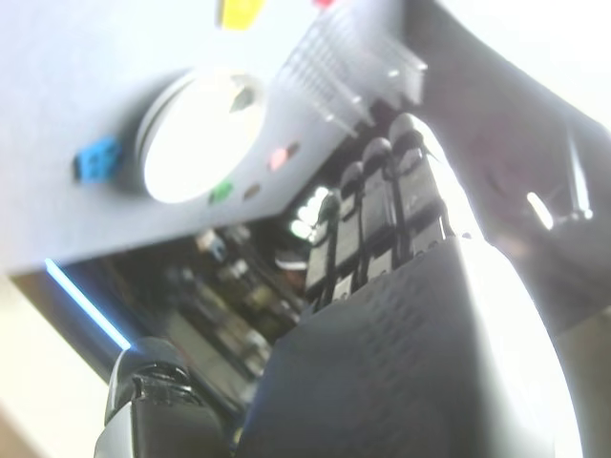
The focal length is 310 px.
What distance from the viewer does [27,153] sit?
24.5 centimetres

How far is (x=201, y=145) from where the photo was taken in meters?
0.402

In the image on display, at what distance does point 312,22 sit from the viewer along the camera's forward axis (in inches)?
16.53

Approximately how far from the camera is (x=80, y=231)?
0.355 meters

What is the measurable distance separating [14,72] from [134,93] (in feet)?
0.303

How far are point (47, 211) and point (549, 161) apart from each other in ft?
3.060

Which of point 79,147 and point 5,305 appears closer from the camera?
point 79,147

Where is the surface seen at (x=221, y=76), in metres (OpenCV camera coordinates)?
(-0.112, -0.179, 0.336)

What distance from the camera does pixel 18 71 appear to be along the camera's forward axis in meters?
0.204

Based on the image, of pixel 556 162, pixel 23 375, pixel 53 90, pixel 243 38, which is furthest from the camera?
pixel 556 162

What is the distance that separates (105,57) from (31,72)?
0.174 feet

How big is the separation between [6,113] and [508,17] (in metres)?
0.680

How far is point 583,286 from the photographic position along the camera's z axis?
0.912 metres

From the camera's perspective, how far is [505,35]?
1.789 feet

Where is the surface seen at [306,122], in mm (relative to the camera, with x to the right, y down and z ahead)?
(-39, -238, 614)

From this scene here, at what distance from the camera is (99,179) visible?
321 millimetres

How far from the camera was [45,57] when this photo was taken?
0.698 ft

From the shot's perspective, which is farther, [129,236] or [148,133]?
[129,236]

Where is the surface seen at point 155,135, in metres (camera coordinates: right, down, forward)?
(-0.166, -0.106, 0.303)

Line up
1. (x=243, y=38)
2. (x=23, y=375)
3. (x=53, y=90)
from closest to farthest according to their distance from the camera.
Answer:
1. (x=53, y=90)
2. (x=243, y=38)
3. (x=23, y=375)

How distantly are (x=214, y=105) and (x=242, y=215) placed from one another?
35.1cm

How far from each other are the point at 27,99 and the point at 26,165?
0.059 metres

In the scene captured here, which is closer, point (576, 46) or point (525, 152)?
point (576, 46)
